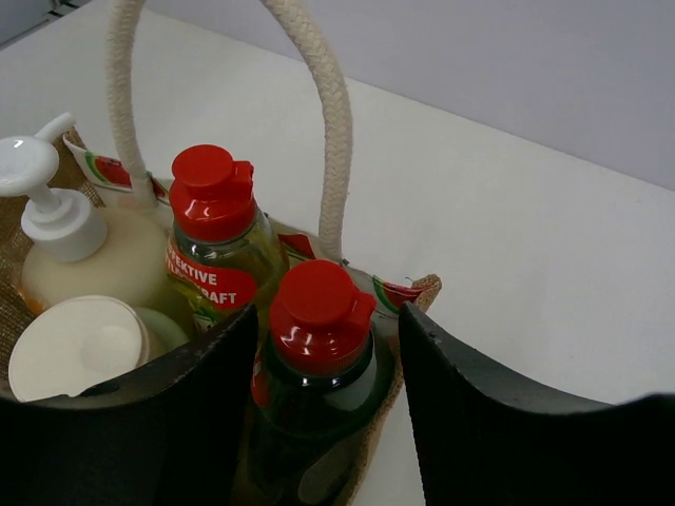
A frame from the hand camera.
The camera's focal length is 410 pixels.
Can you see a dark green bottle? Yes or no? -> Yes.
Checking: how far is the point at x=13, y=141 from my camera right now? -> It's 6.6 in away.
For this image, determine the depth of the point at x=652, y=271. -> Roughly 14.8 in from the viewpoint.
